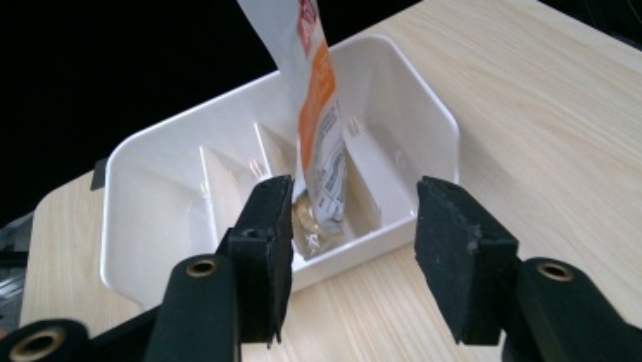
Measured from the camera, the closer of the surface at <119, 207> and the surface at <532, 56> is the surface at <119, 207>.
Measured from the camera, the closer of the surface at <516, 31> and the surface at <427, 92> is the surface at <427, 92>.
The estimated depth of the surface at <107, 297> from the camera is 329 millimetres.
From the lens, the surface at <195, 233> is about 335 millimetres away.
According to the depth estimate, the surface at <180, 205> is 342 millimetres from the camera.
